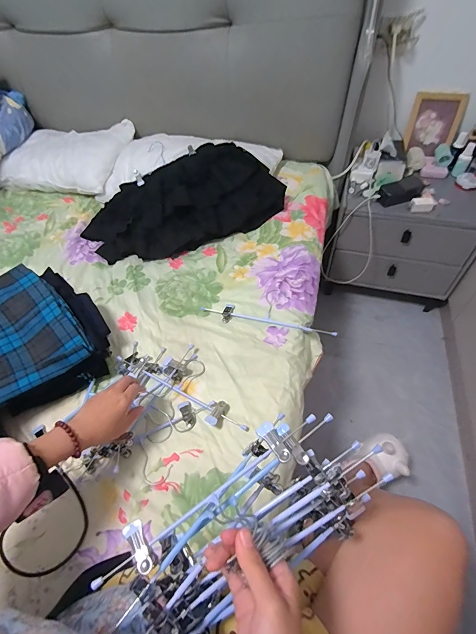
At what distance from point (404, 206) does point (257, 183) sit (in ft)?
1.515

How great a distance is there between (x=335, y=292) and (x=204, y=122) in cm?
78.2

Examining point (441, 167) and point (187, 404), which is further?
point (441, 167)

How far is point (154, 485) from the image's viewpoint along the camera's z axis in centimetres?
54.4

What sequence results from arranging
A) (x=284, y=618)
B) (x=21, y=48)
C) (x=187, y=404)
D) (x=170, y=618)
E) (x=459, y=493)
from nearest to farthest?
(x=284, y=618) < (x=170, y=618) < (x=187, y=404) < (x=459, y=493) < (x=21, y=48)

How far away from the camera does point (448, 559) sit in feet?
1.224

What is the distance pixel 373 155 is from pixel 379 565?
1.064 meters

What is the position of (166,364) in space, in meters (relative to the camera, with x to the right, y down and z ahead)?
(-0.144, 0.095, 0.674)

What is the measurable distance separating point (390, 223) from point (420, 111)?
396 mm

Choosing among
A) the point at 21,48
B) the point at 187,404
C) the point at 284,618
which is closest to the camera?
the point at 284,618

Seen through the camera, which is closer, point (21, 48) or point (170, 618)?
point (170, 618)

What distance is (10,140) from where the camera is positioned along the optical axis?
42.86 inches

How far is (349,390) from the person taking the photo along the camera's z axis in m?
1.108

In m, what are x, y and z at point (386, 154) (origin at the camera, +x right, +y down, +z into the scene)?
(0.463, -0.509, 1.079)

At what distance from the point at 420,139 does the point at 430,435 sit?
0.951 meters

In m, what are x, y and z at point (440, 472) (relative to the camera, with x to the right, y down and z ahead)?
(0.557, 0.430, 0.947)

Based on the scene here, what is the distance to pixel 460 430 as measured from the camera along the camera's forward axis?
102.5 centimetres

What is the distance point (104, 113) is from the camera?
110.3 centimetres

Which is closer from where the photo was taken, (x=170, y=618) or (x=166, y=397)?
(x=170, y=618)

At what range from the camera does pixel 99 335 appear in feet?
2.164

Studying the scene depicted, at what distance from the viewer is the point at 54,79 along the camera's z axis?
105.0cm

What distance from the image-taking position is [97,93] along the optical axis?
3.491 feet

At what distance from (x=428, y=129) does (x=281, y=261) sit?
74.6cm
